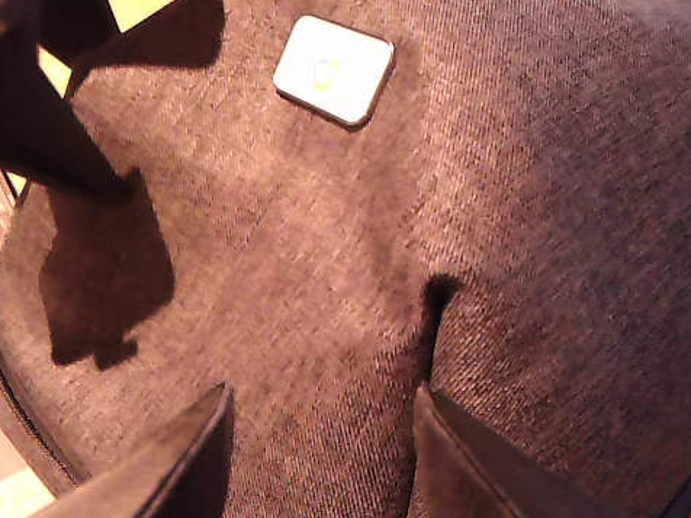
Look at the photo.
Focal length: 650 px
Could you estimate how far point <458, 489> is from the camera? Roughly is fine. 10 centimeters.
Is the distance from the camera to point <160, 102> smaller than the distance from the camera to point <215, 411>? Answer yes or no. No.
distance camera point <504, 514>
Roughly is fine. 9 centimeters.
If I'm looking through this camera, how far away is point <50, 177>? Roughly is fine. 22 centimeters.
